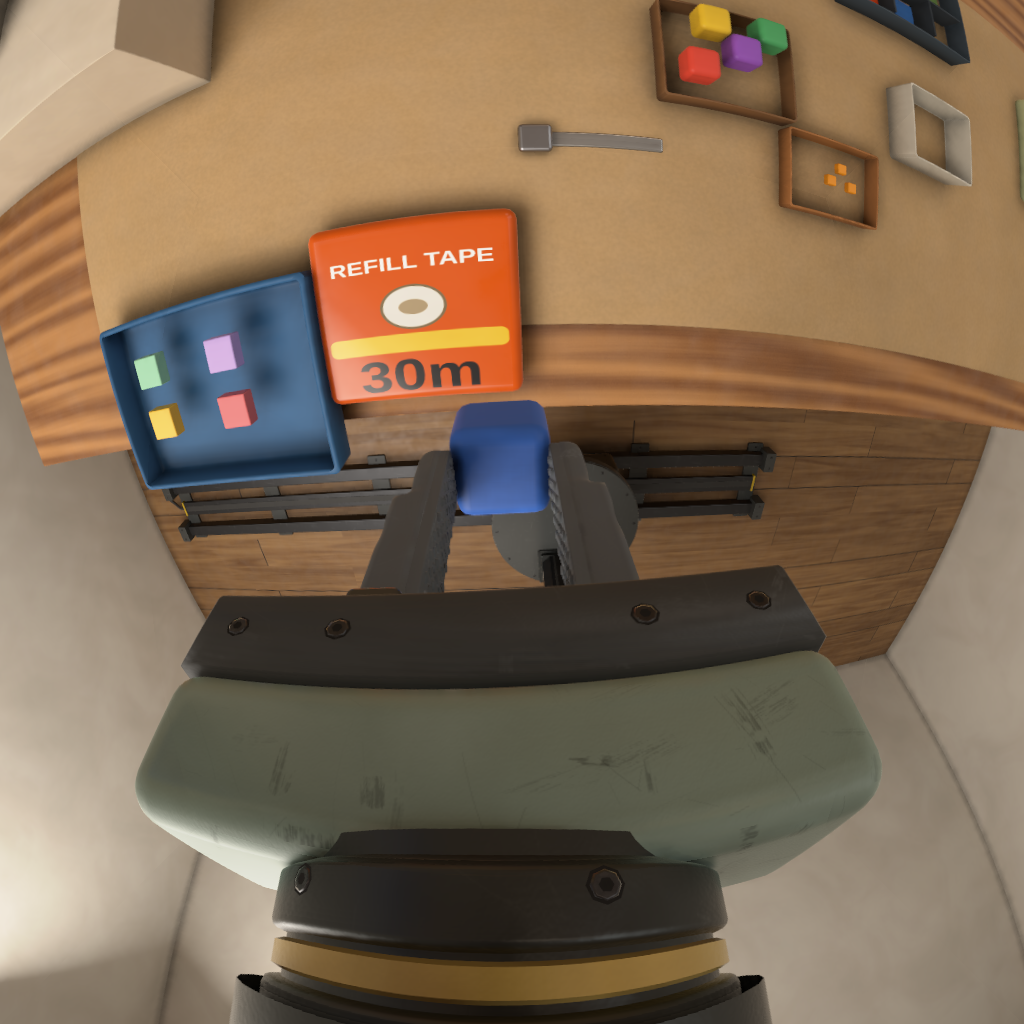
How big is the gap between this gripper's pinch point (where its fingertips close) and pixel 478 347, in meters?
0.34

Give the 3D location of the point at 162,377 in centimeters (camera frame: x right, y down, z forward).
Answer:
(-42.5, -16.3, 43.6)

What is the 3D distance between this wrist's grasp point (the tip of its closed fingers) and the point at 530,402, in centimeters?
3.1

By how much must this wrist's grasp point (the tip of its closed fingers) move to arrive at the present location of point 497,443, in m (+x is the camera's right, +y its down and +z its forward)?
(-0.001, -0.008, -0.010)

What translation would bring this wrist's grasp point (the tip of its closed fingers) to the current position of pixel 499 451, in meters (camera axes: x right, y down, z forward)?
(0.000, -0.006, -0.009)

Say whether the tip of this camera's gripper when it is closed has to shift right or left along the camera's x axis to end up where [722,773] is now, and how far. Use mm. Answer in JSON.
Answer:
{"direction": "right", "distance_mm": 29}

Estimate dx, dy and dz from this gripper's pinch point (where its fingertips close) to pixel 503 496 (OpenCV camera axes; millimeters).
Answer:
(1, 9, 1)

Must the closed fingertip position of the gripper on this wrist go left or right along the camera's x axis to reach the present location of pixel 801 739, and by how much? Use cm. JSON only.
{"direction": "right", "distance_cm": 4.1}

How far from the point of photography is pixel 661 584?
76mm

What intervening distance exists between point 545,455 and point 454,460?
0.03m

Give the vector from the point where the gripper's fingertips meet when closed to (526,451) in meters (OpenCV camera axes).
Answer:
(0.009, -0.006, -0.009)

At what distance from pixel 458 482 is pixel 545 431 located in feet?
0.12

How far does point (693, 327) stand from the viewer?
0.48 m

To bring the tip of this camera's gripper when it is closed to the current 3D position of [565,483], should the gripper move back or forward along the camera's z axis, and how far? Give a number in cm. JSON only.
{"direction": "back", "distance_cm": 3.0}

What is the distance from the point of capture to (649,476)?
1.48m

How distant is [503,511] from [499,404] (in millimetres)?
41

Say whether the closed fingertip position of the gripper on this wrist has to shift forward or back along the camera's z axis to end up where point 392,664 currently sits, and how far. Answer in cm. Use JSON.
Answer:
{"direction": "back", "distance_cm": 9.8}

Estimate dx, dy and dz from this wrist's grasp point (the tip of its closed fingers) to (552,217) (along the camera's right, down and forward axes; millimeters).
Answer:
(46, -293, 254)

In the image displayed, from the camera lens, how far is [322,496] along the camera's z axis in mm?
1471

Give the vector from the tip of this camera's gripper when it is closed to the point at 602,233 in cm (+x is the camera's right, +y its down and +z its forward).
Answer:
(10.0, -28.1, 26.2)
